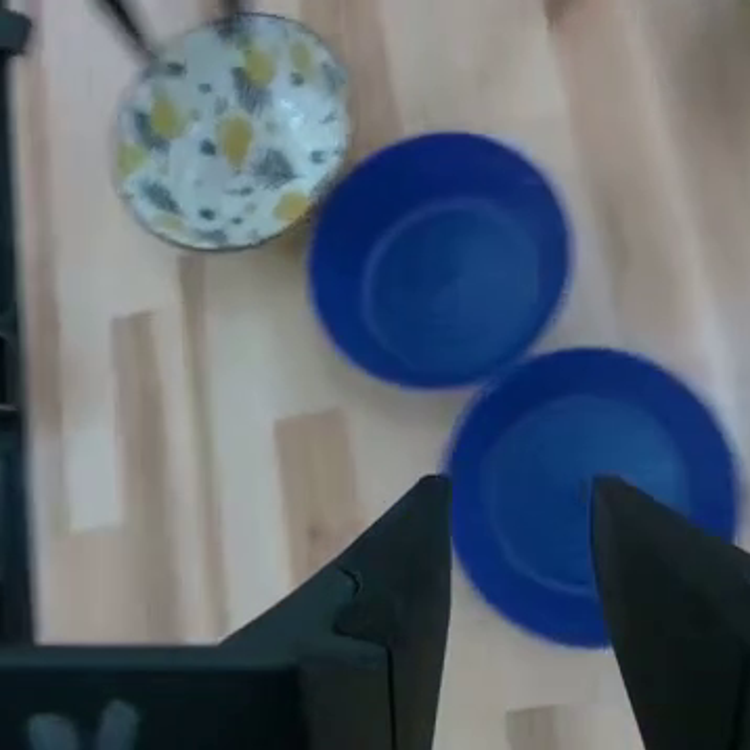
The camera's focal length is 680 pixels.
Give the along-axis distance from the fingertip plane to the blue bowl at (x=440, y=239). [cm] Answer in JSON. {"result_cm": 25.0}
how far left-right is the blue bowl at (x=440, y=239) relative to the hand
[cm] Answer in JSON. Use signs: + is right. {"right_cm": -1.9}
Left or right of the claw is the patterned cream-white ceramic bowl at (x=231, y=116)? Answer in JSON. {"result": "left"}
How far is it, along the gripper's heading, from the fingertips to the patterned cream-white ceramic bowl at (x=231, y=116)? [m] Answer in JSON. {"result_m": 0.287}
